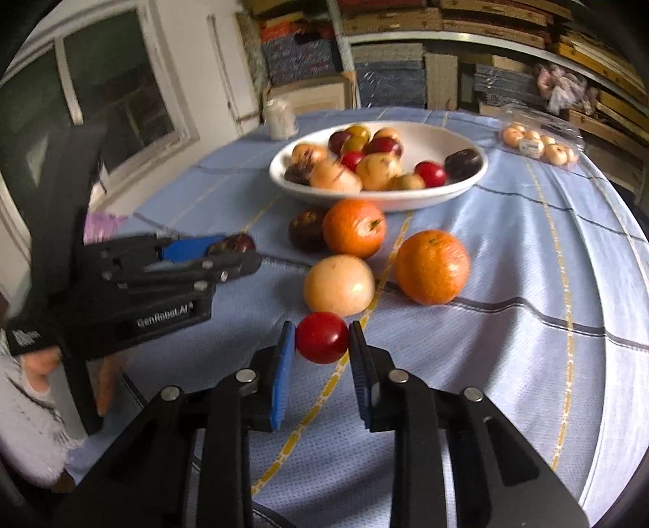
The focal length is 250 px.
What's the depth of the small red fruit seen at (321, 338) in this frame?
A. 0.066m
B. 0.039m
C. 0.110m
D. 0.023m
C. 0.110m
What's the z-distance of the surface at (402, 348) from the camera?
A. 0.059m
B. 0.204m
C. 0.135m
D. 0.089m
C. 0.135m
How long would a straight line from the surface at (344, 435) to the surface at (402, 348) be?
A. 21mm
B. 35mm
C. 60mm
C. 60mm
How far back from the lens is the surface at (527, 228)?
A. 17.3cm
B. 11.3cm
A. 17.3cm
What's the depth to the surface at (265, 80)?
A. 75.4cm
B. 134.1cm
B. 134.1cm
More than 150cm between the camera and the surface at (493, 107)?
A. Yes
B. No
B. No
